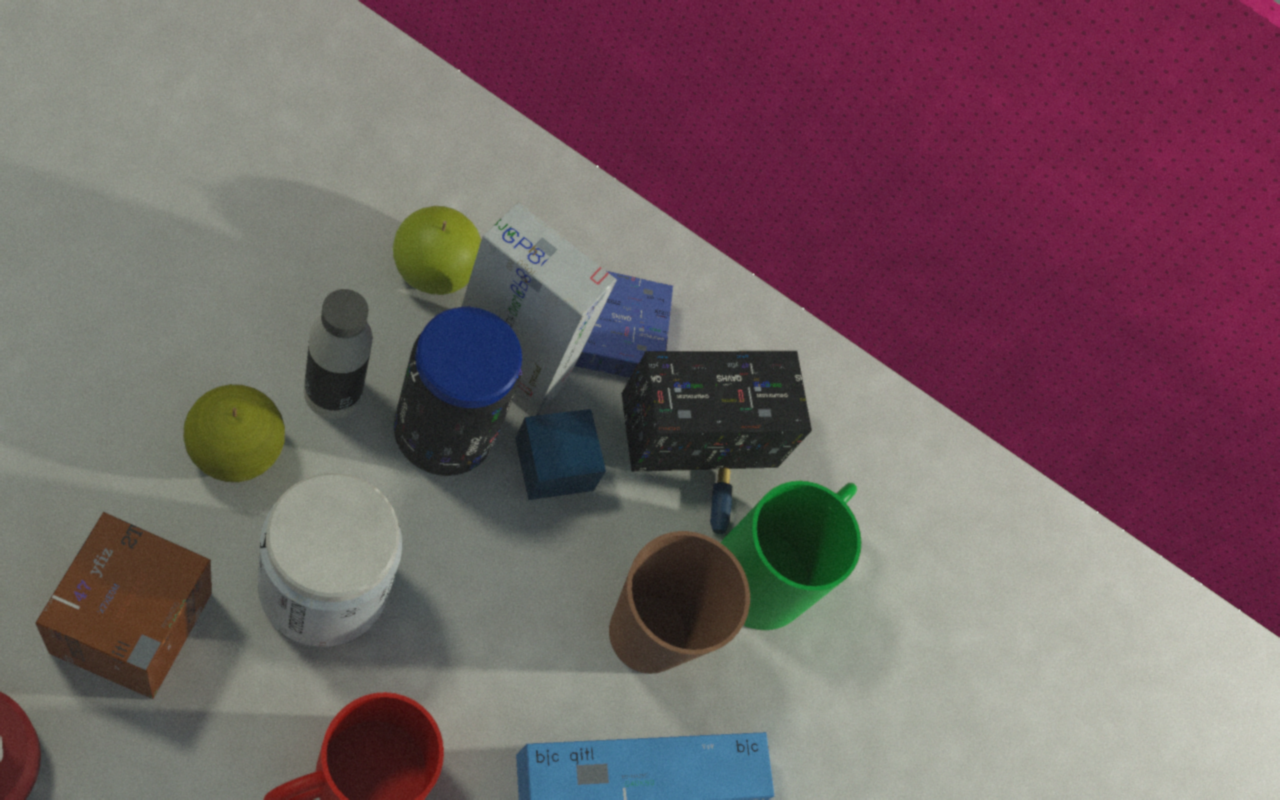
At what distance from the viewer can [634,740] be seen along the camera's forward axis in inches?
38.07

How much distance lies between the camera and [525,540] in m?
1.049

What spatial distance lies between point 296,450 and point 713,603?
31.7 cm

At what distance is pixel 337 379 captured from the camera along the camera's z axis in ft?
3.246

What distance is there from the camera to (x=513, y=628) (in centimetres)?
102.0

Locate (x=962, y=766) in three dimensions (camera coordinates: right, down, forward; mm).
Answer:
(238, 271, 1063)

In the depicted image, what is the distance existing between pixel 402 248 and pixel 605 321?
0.164 m

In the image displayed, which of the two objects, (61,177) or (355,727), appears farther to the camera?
(61,177)

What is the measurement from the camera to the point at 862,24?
3.823 ft

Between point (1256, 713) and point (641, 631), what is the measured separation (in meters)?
0.540

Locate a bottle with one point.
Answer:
(338, 355)

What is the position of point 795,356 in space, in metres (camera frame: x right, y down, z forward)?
(0.117, -0.033, 1.081)

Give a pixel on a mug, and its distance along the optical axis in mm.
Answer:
(797,548), 1093 mm

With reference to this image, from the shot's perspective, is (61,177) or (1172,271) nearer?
(61,177)

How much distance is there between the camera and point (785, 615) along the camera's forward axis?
3.386 feet

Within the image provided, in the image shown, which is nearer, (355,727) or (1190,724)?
(355,727)

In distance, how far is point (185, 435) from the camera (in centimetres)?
97.6

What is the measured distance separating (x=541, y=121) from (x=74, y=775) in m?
0.827

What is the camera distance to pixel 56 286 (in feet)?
3.407
